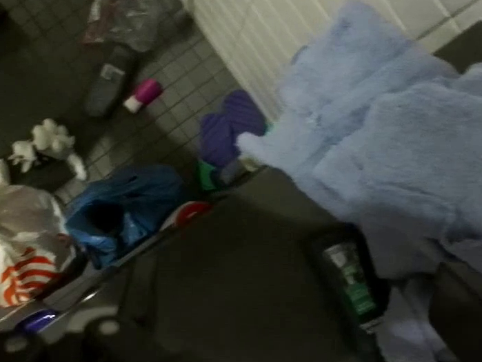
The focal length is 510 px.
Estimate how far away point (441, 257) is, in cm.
38.0
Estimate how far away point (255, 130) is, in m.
1.411
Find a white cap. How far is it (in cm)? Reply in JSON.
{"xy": [134, 104], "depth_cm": 137.4}
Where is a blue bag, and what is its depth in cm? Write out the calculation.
Position in the image: (118, 211)
Endpoints: (76, 240), (175, 171)
Size in pixels = √((175 - 76)² + (240 - 171)²) = 121 px
Actual size ≈ 29.9 cm
Distance from the camera = focal length × actual size / size in pixels = 510 × 29.9 / 121 = 126.0 cm
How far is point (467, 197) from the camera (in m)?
0.345
